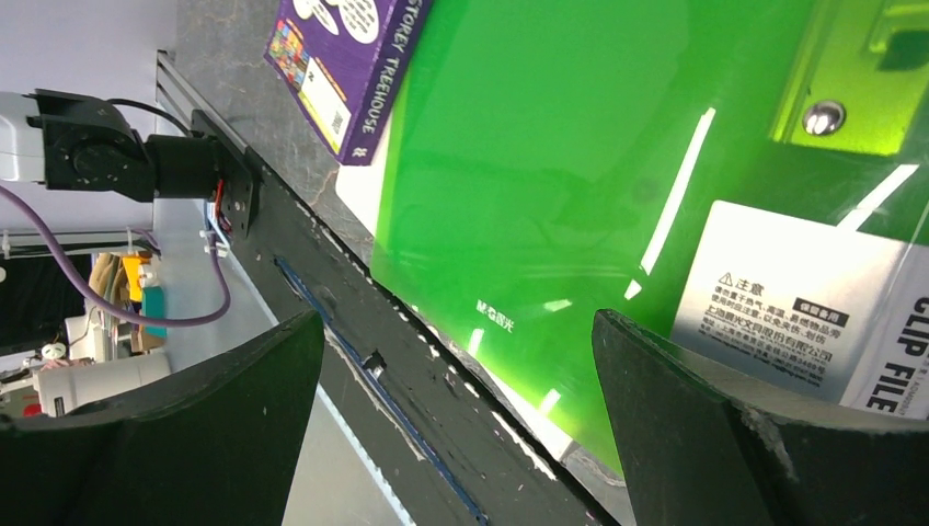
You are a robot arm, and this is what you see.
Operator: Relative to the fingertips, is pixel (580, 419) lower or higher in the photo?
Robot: Lower.
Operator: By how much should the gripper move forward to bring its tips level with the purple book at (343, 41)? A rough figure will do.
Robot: About 19 cm.
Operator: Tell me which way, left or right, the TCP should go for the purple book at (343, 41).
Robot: Left.
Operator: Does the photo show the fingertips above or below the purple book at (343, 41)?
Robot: Below.
